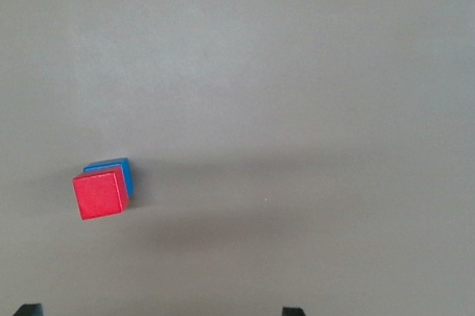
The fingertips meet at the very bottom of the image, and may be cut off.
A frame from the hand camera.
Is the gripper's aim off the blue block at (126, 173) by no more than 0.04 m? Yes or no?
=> no
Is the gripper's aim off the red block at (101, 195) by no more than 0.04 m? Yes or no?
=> no
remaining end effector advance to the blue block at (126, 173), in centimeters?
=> approx. 36.1 cm
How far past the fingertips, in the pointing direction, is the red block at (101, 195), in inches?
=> approx. 11.5 in
